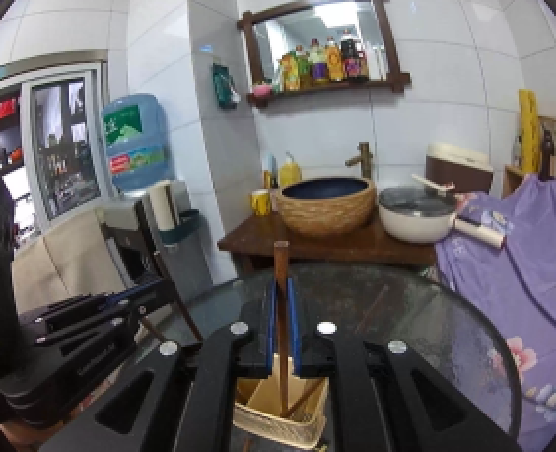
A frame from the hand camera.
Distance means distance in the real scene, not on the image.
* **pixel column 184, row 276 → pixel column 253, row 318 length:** 0.98 meters
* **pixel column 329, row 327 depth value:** 0.08 meters
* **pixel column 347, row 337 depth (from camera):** 0.07 meters
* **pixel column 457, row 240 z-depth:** 0.55 meters
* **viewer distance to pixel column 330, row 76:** 0.82 meters
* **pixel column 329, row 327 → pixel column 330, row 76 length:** 1.02 meters
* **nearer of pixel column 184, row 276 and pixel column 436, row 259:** pixel column 436, row 259
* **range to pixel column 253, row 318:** 0.09 meters
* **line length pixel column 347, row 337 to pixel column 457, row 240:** 0.71 meters
